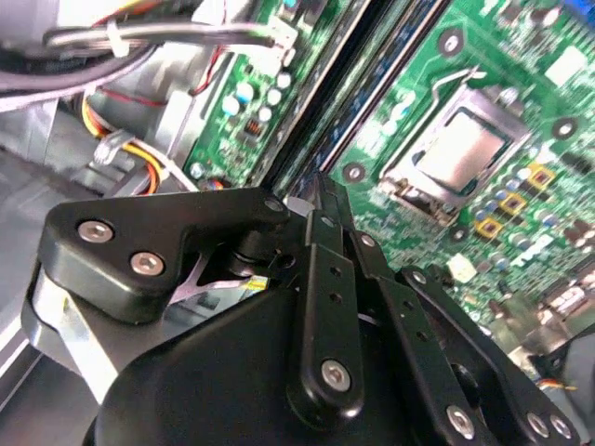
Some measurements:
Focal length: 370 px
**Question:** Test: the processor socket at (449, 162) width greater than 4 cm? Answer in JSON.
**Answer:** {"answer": true}

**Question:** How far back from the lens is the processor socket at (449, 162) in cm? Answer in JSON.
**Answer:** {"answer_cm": 18.8}

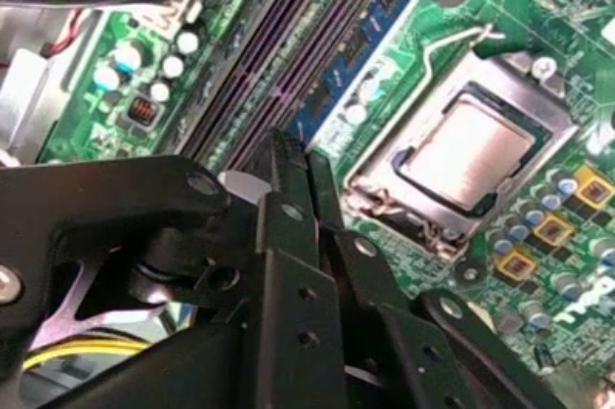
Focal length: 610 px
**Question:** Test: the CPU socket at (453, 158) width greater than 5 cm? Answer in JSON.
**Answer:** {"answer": true}

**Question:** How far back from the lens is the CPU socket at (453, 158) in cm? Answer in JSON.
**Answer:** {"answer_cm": 19.7}

